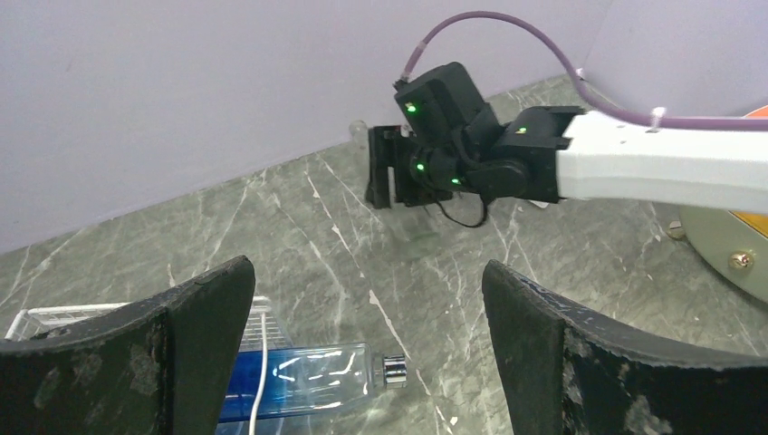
To be level with the small silver cap, the gripper must still advance 0.044 m.
The side offset from the fingertips to the small silver cap works out to 0.018 m right.
